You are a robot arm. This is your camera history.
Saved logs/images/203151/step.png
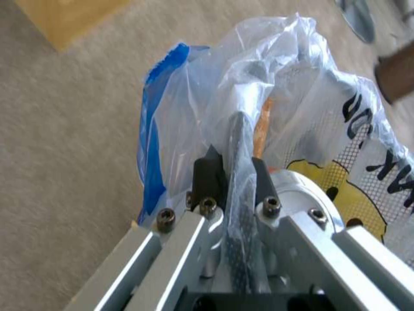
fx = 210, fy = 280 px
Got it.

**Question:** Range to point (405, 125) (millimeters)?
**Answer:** Roughly 1276 millimeters.

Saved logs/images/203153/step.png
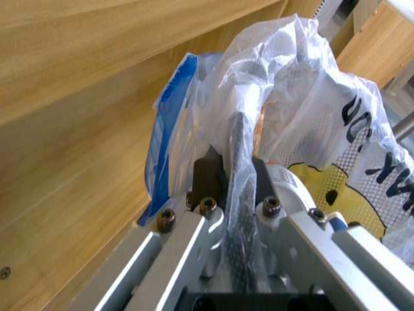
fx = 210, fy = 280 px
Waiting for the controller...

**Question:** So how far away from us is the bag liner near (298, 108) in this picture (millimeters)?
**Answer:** Roughly 217 millimeters.

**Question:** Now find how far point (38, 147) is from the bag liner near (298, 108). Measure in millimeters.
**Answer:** Roughly 480 millimeters.

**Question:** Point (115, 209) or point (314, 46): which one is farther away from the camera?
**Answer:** Point (115, 209).

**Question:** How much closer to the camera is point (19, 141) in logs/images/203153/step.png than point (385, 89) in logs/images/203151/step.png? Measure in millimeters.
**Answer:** 893 millimeters.

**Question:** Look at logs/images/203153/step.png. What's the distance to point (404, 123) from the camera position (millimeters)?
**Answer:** Roughly 1260 millimeters.

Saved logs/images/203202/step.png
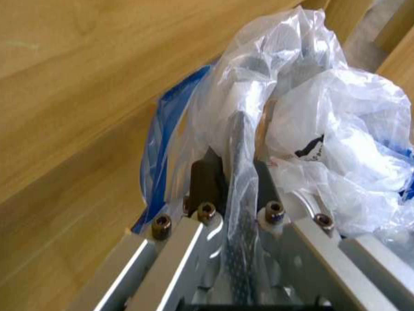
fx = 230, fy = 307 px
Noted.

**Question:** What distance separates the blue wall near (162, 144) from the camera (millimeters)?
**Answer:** Roughly 176 millimeters.

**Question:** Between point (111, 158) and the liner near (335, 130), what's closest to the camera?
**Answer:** The liner near (335, 130).

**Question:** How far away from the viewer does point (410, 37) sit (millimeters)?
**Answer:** Roughly 888 millimeters.

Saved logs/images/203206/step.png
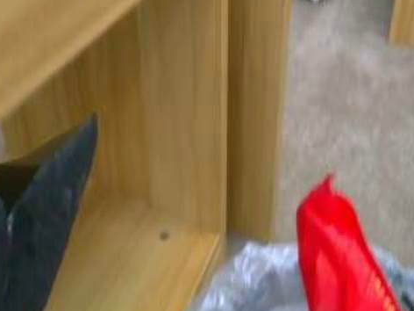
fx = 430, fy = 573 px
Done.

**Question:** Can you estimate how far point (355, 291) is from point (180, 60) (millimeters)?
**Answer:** Roughly 321 millimeters.

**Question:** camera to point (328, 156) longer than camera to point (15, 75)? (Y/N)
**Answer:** Y.

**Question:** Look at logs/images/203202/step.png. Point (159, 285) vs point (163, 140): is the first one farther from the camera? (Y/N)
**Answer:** N.

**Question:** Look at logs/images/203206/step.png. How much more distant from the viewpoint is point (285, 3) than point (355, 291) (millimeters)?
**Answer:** Roughly 242 millimeters.

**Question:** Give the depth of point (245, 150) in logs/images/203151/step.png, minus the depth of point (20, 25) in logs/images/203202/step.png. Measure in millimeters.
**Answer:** 33 millimeters.

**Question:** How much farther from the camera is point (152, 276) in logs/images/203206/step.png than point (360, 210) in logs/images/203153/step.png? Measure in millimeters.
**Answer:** 332 millimeters.

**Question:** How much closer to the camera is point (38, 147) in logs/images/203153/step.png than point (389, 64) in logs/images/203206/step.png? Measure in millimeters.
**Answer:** 681 millimeters.

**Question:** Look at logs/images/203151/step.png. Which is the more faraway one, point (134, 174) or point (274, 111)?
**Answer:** Point (134, 174).

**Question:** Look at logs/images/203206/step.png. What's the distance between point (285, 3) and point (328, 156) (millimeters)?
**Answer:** Roughly 405 millimeters.

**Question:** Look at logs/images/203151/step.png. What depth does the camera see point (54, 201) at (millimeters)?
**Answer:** Roughly 398 millimeters.

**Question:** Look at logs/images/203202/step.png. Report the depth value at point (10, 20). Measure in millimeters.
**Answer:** Roughly 84 millimeters.

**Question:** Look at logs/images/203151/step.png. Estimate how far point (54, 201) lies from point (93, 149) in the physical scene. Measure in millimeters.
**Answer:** Roughly 105 millimeters.

